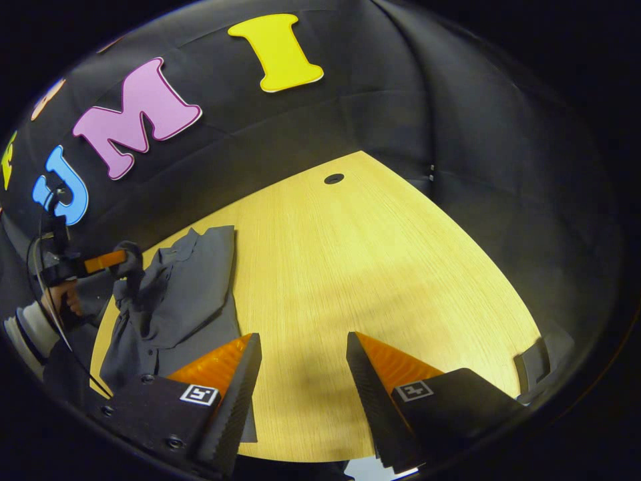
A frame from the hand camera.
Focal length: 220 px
Q: Tell me the depth offset from point (374,370) to point (475,308). Answer in a sentence.
A: Point (475,308) is farther from the camera than point (374,370) by 11.5 centimeters.
Q: Tell me the depth offset from point (447,292) to point (233,151). Answer in a sentence.
A: Point (233,151) is farther from the camera than point (447,292) by 27.1 centimeters.
Q: Find the depth of point (464,184). Answer in a sentence.
A: Point (464,184) is at a depth of 49.4 centimeters.
Q: Camera-to-point (326,173) range? Answer in a sentence.
A: The estimated depth of point (326,173) from the camera is 58.7 centimeters.
